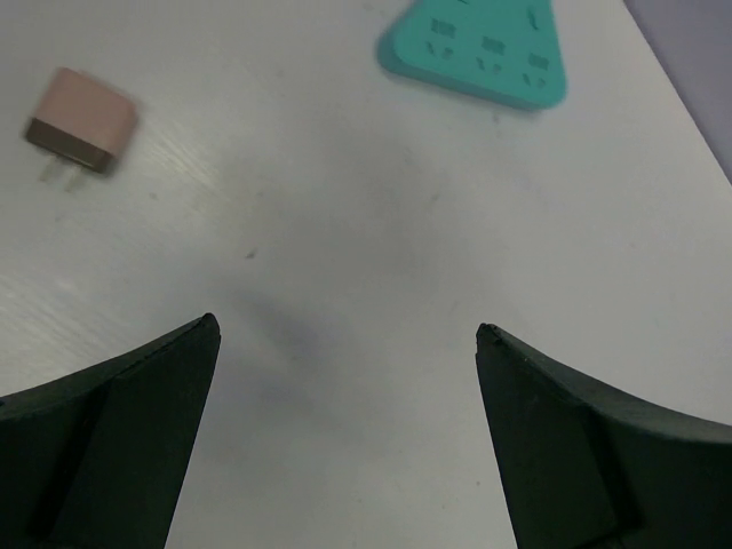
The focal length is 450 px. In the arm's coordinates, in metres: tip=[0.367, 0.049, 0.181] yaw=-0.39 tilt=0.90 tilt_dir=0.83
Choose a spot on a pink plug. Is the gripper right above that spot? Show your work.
Pink plug: at (81, 124)
Going straight down, the gripper lands at: (257, 290)
Error right in the image ≈ -0.099 m
Error up in the image ≈ 0.092 m
Image right, in the arm's axes = (cos(yaw), sin(yaw)) = (cos(-0.39), sin(-0.39)) = (0.925, -0.380)
Image up, in the arm's axes = (-sin(yaw), cos(yaw)) = (0.380, 0.925)
Move = error right × image right + error up × image up = -0.099 × (0.925, -0.380) + 0.092 × (0.380, 0.925) = (-0.057, 0.123) m
New position = tip + move = (0.367, 0.049) + (-0.057, 0.123) = (0.310, 0.172) m
Length of the move = √((-0.057)² + 0.123²) = 0.136 m
Lined up (within 0.02 m)? 0.136 ≥ 0.02, so no
